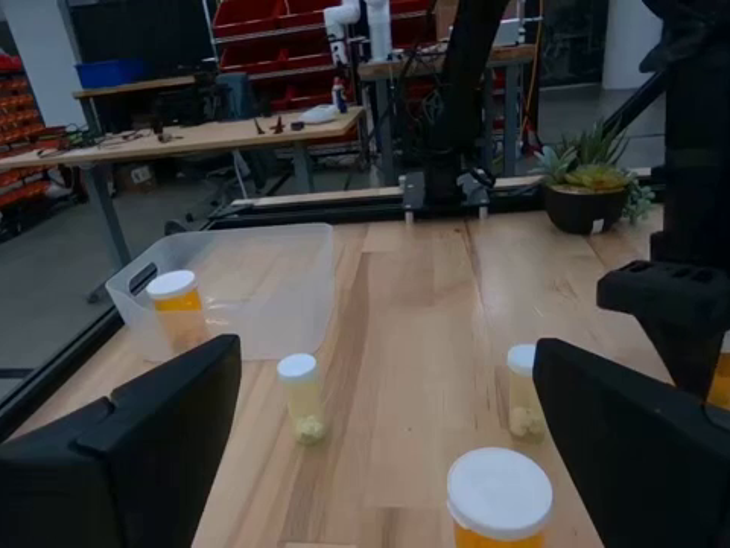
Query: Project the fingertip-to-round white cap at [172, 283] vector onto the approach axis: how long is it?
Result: 32.6 centimetres
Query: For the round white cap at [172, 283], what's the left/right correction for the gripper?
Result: 17.7 centimetres to the left
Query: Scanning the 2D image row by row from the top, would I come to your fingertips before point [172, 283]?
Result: no
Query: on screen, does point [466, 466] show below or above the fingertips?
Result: below
